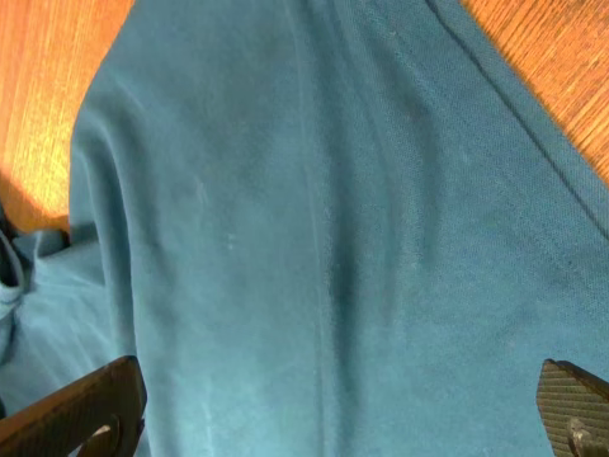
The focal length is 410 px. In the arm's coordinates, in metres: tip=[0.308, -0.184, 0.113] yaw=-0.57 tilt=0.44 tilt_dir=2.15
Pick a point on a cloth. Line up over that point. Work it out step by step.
Cloth: pixel (355, 241)
Where the gripper would land: (449, 242)
Error right in the picture ≈ -0.050 m
Error up in the picture ≈ -0.007 m
Picture right, in the arm's axes = (cos(yaw), sin(yaw)) = (cos(-0.57), sin(-0.57)) = (0.842, -0.540)
Picture up, in the arm's axes = (-sin(yaw), cos(yaw)) = (0.540, 0.842)
Move = error right · picture right + error up · picture up = -0.050 · (0.842, -0.540) + (-0.007) · (0.540, 0.842) = (-0.046, 0.021) m
Target = tip + move = (0.308, -0.184) + (-0.046, 0.021) = (0.262, -0.163) m
Distance to move = √((-0.046)² + 0.021²) = 0.051 m
Lined up already (within 0.02 m)? 0.051 ≥ 0.02, so no
